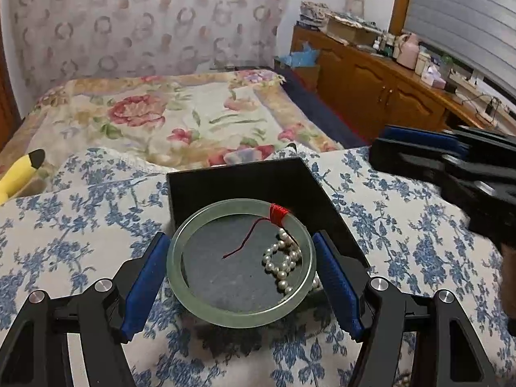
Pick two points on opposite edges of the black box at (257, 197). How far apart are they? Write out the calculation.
Real size ≈ 14.6 cm
Edge pixels: (166, 179), (339, 213)
Apparent size = √((339 − 166)² + (213 − 179)²) = 176 px
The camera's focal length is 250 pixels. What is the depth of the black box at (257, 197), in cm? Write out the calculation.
Distance from the camera = focal length × real size / apparent size = 250 × 14.6 / 176 = 20.7 cm
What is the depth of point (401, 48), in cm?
124.9
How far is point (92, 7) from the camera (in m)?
1.27
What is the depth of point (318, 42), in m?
1.72
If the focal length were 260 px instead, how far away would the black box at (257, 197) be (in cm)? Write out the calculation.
Distance from the camera = focal length × real size / apparent size = 260 × 14.6 / 176 = 21.6 cm
